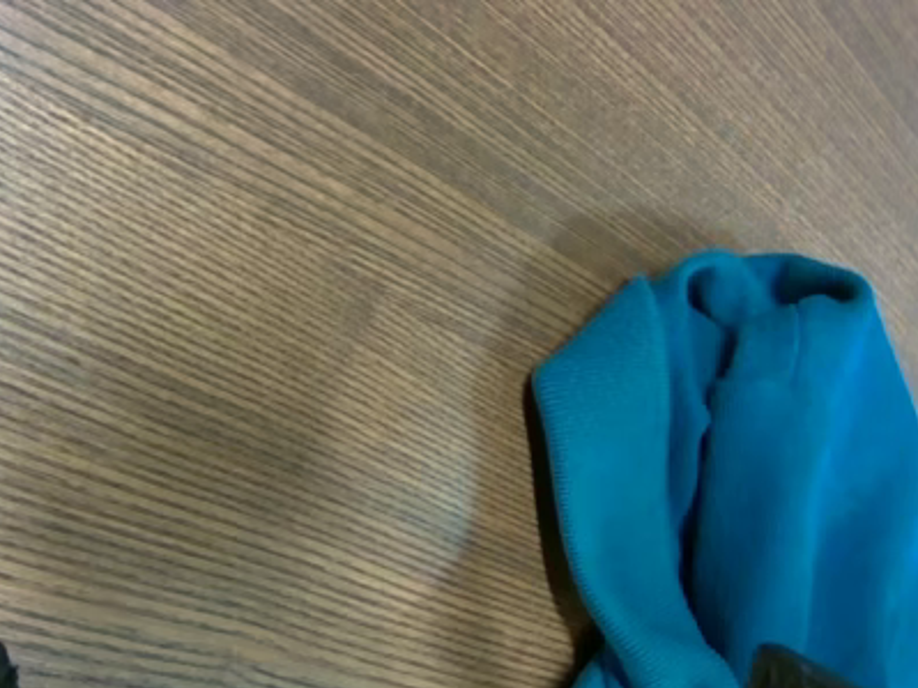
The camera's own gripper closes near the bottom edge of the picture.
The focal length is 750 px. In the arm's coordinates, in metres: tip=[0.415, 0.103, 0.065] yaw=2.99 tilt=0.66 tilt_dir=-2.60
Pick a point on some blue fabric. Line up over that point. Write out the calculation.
Blue fabric: at (760, 532)
Spot straight below the gripper: (192, 550)
Gap right in the image ≈ 0.144 m
Gap up in the image ≈ -0.002 m
Image right, in the arm's axes = (cos(yaw), sin(yaw)) = (cos(2.99), sin(2.99)) = (-0.989, 0.151)
Image up, in the arm's axes = (-sin(yaw), cos(yaw)) = (-0.151, -0.989)
Move = gap right * image right + gap up * image up = 0.144 * (-0.989, 0.151) + (-0.002) * (-0.151, -0.989) = (-0.142, 0.024) m
New position = tip + move = (0.415, 0.103) + (-0.142, 0.024) = (0.273, 0.127) m
Distance to move = sqrt((-0.142)^2 + 0.024^2) = 0.144 m
Lined up to begin with (within 0.02 m)? 0.144 >= 0.02, so no
